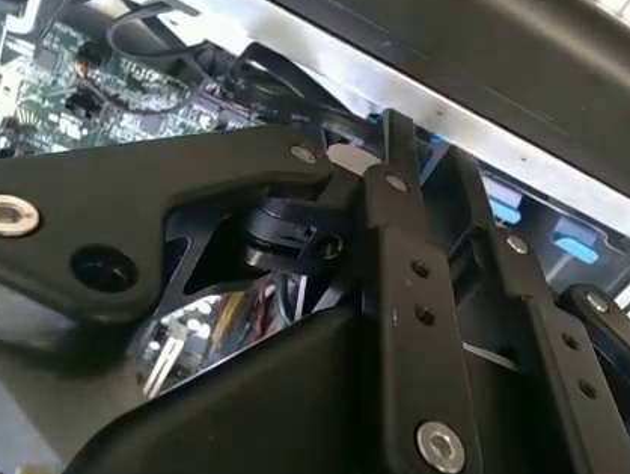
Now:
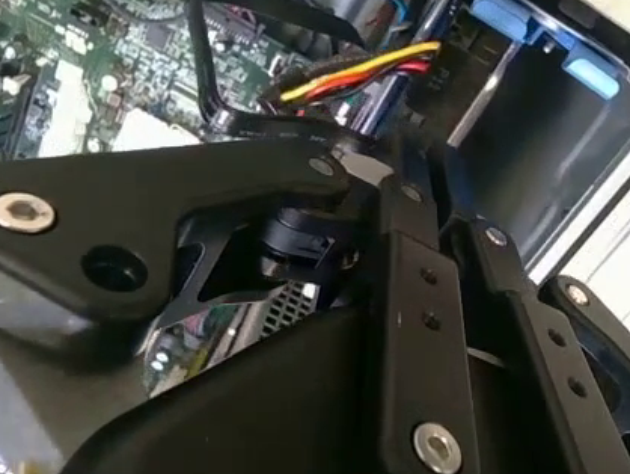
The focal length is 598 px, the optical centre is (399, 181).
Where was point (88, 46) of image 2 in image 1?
[82, 131]
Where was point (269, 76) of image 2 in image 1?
hidden
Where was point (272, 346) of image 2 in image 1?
on the gripper
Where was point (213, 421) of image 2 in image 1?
on the gripper
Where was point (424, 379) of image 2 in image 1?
on the gripper
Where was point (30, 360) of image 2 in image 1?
on the gripper
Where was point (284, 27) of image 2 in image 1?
[274, 111]
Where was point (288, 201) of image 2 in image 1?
on the gripper
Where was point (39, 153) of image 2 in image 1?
hidden
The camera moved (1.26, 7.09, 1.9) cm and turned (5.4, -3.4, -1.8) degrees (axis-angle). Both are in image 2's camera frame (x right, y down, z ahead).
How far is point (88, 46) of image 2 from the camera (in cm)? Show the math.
Same point in image 1: (82, 131)
Lens distortion: small
With the camera's turn undone = (82, 131) rotated by (-5.4, 3.4, 1.8) degrees = (128, 179)
Disparity in y = 179 - 46 = 133 px
Pixels from centre = 179 - 181 = -2 px
Depth = (focal length * move down - pixels from centre * move ahead) / disparity = (598 * 7.09 - (-2) * 1.9) / 133 = (4239.82 - (-3.8)) / 133 = 4243.62 / 133 = 31.9 cm
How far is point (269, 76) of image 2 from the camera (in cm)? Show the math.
Same point in image 1: hidden, so can't triangulate
Depth by eye ≈ 31.6 cm
